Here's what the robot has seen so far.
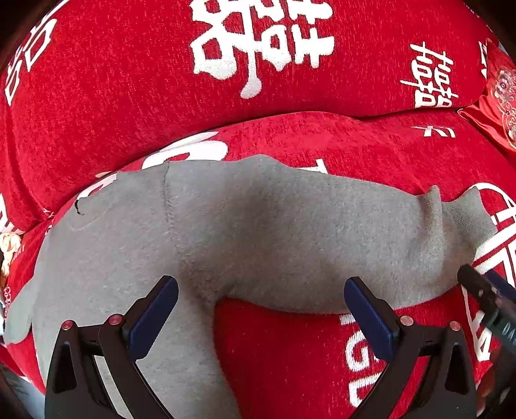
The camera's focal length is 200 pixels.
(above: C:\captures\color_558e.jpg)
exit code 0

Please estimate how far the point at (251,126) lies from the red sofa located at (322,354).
My estimate is 28.8 centimeters.
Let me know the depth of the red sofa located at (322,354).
The camera is 11.5 centimeters from the red sofa located at (322,354).
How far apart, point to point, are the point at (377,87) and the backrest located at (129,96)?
About 36.4 centimeters, straight-line.
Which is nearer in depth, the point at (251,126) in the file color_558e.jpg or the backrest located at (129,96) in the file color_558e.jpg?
It looks like the backrest located at (129,96) in the file color_558e.jpg is nearer.
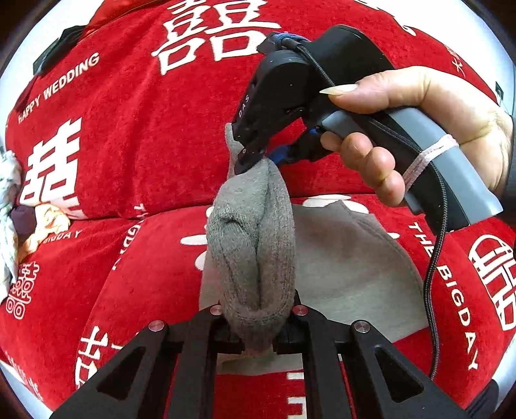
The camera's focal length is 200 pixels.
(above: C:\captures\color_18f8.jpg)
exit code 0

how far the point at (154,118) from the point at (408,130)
It comes to 38.8 centimeters.
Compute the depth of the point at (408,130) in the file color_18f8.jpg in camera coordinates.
The camera is 7.1 centimeters from the point at (408,130) in the file color_18f8.jpg.
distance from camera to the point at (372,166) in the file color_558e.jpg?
Depth: 20.8 centimeters.
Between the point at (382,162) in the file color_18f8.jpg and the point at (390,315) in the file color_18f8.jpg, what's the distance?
Close to 20.6 centimeters.
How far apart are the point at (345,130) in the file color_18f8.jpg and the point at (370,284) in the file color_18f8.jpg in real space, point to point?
Straight line: 20.8 centimeters.
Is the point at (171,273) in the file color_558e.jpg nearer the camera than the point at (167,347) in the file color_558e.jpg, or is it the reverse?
The point at (167,347) in the file color_558e.jpg is in front.
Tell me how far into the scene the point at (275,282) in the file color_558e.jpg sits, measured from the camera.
Roughly 14.3 centimeters from the viewpoint.
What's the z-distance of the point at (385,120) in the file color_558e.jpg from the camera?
Somewhere near 28.0 centimeters.
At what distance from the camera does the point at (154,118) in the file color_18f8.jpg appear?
Around 30.5 centimeters.
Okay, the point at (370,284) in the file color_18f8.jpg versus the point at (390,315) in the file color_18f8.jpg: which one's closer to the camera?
the point at (390,315) in the file color_18f8.jpg
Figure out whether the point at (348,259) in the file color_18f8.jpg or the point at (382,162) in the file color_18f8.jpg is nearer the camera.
The point at (382,162) in the file color_18f8.jpg.
